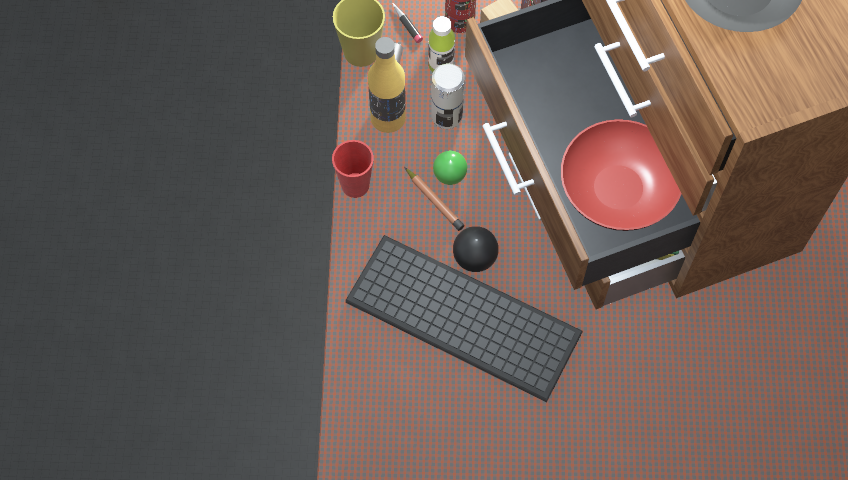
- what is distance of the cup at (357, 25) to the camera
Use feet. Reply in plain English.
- From where the picture was taken, the cup at (357, 25) is about 8.1 ft away.
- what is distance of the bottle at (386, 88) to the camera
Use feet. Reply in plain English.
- From where the picture was taken, the bottle at (386, 88) is about 7.5 ft away.
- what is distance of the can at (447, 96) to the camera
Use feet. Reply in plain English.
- From where the picture was taken, the can at (447, 96) is about 7.6 ft away.
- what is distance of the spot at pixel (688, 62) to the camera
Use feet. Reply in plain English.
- From where the picture was taken, the spot at pixel (688, 62) is about 6.2 ft away.
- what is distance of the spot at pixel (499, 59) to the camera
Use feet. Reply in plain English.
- From where the picture was taken, the spot at pixel (499, 59) is about 7.6 ft away.
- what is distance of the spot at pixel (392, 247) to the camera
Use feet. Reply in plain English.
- From where the picture was taken, the spot at pixel (392, 247) is about 7.6 ft away.
